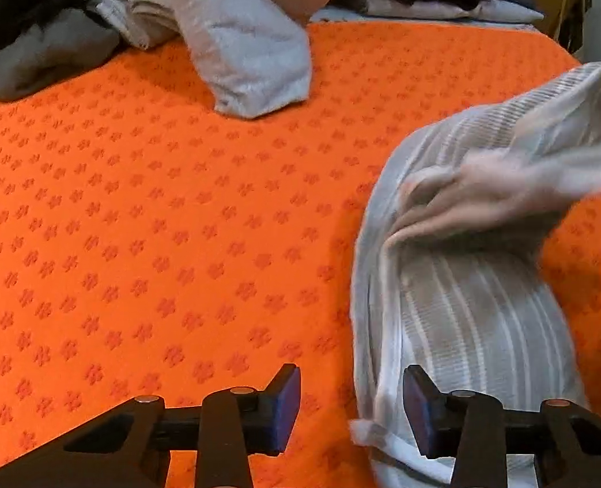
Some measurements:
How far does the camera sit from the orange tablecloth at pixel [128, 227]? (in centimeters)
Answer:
around 25.7 cm
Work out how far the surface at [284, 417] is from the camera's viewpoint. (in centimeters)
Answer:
around 10.4 cm
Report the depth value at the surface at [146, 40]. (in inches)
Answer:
around 15.1 in
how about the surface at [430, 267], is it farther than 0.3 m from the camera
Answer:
no
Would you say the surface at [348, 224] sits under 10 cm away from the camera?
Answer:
no
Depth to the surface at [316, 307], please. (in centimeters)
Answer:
around 22.9 cm
